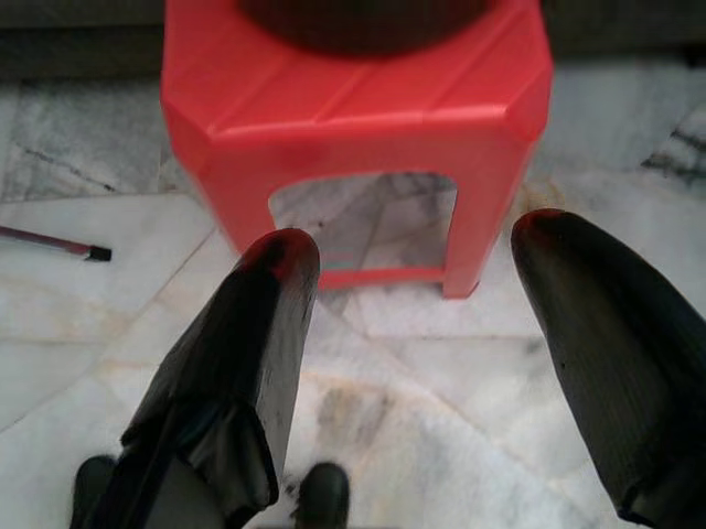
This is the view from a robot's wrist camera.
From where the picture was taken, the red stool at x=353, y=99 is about 27 cm away.
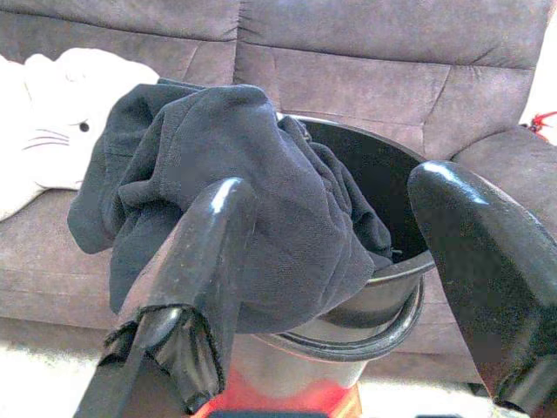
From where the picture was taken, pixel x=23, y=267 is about 65 cm away.
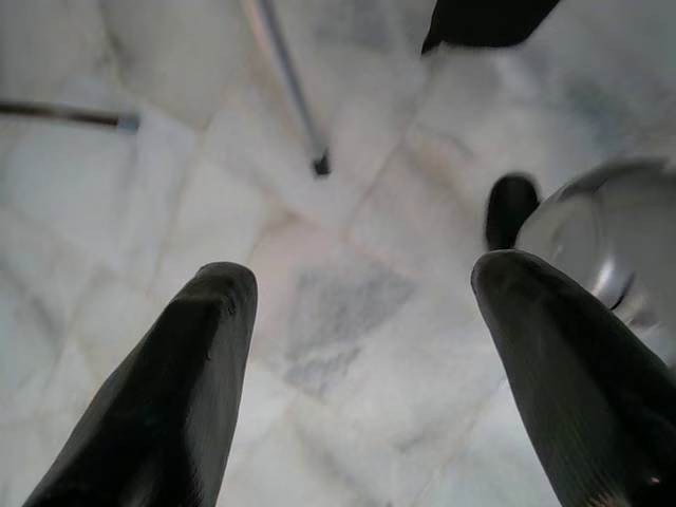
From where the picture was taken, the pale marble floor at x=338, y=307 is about 64 cm away.
